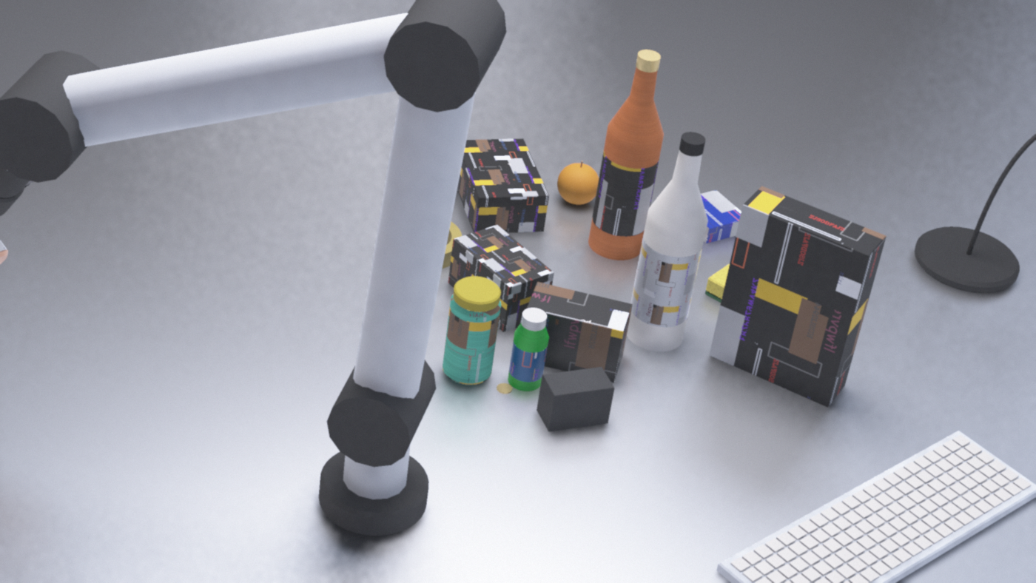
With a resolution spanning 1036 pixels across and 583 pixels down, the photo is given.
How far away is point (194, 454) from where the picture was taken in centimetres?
222.3

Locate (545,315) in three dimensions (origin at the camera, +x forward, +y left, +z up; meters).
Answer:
(2.353, -0.034, -0.029)

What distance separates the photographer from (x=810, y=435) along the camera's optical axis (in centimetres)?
238.9

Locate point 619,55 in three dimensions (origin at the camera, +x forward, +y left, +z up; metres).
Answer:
(3.141, -0.166, 0.386)

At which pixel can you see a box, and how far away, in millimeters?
[501,268], 2476 millimeters

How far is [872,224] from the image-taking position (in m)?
2.809

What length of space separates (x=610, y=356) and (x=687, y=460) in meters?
0.174

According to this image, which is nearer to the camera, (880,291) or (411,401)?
(411,401)

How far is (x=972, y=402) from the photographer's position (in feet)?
8.154

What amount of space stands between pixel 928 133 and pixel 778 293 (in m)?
0.773

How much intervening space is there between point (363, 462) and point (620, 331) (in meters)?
0.432

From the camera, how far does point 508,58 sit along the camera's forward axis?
308.7 cm

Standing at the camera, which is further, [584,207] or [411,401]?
[584,207]

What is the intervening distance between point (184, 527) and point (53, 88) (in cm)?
53.0

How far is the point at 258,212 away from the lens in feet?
8.673

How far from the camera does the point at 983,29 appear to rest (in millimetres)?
3378

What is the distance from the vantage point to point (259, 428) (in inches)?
89.54

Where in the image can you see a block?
(575, 399)
